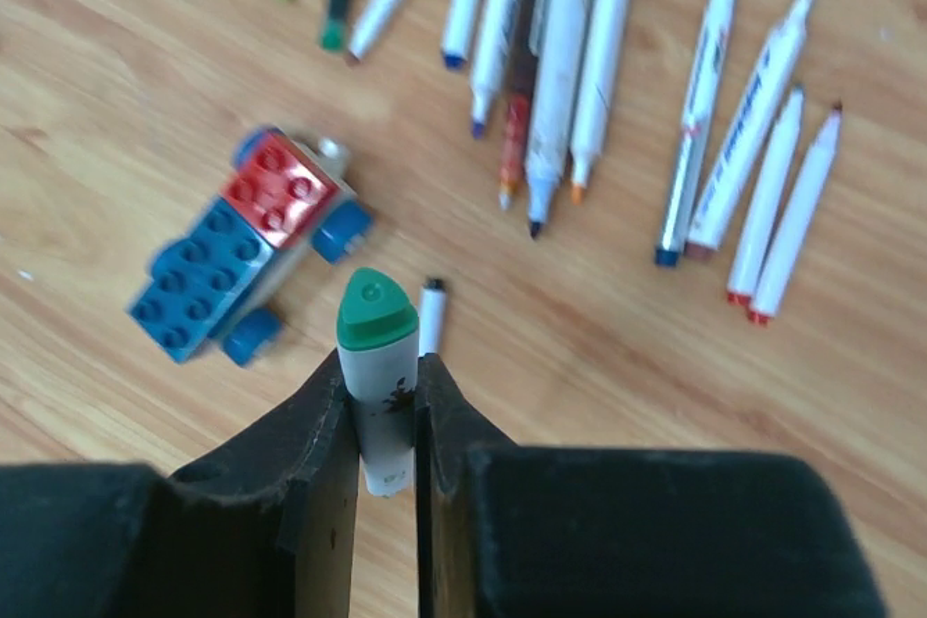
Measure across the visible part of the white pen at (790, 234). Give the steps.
Actual size ≈ 8.8 cm
Edge pixels: (758, 323), (839, 103)
Size in the image = √((839 − 758)² + (323 − 103)²) = 234 px
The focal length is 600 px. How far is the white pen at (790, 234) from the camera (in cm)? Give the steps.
Distance = focal length × actual size / size in the image = 600 × 8.8 / 234 = 22.6 cm
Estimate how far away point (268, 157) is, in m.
0.22
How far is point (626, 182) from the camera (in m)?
0.24
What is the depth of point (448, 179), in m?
0.26
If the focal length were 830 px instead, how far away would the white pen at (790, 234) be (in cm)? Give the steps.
Distance = focal length × actual size / size in the image = 830 × 8.8 / 234 = 31.2 cm
